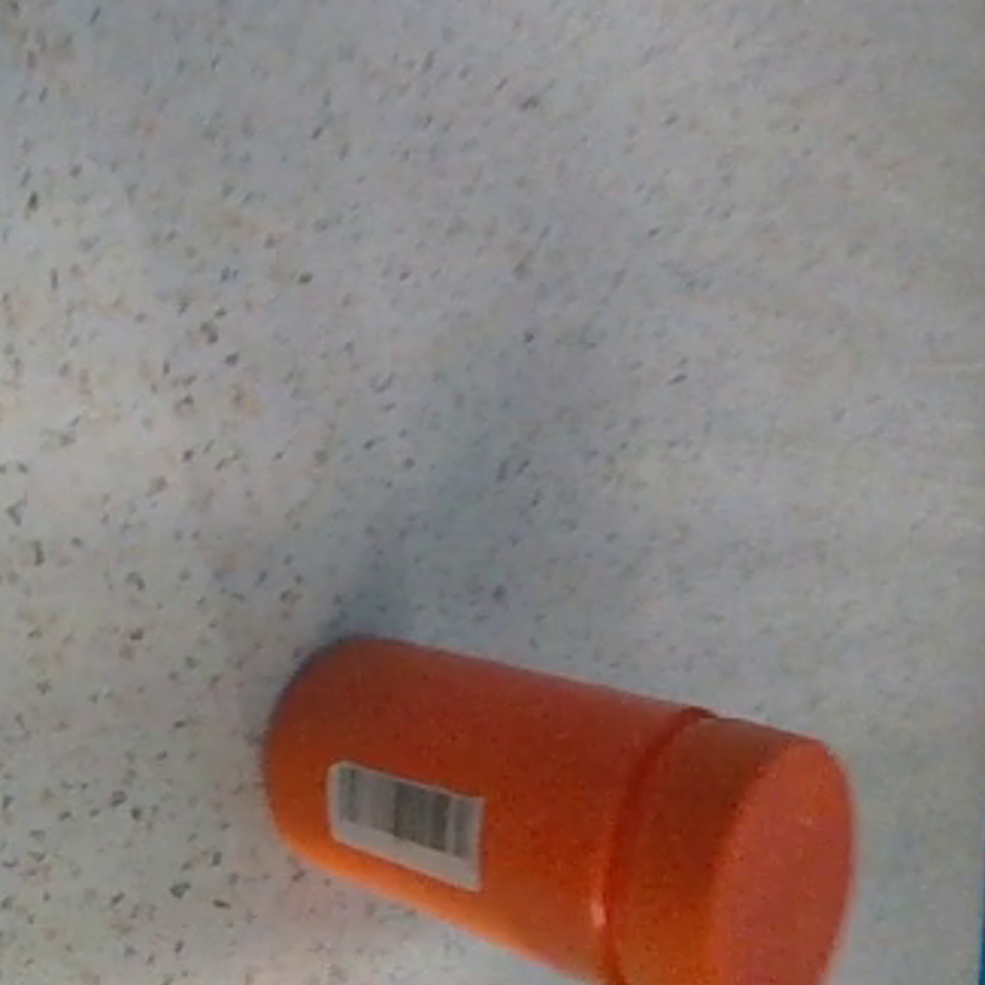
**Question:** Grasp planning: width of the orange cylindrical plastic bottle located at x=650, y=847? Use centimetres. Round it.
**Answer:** 5 cm

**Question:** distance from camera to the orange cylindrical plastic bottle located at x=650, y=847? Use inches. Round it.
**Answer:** 7 in

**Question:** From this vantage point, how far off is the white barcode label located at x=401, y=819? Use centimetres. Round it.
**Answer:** 22 cm

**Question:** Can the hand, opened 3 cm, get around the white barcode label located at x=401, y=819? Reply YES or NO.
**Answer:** YES

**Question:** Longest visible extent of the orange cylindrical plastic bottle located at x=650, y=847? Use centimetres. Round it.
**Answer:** 12 cm

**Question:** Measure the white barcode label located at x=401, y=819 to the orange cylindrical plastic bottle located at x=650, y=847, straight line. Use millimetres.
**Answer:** 54 mm

